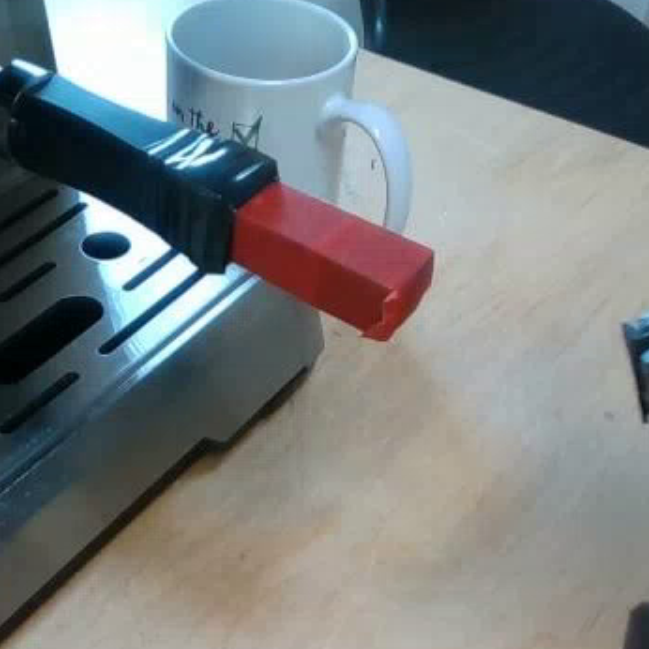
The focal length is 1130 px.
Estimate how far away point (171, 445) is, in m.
0.391
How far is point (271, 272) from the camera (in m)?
0.281
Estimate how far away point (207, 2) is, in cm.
49.9
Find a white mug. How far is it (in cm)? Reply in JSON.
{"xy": [261, 64], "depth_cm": 51.9}
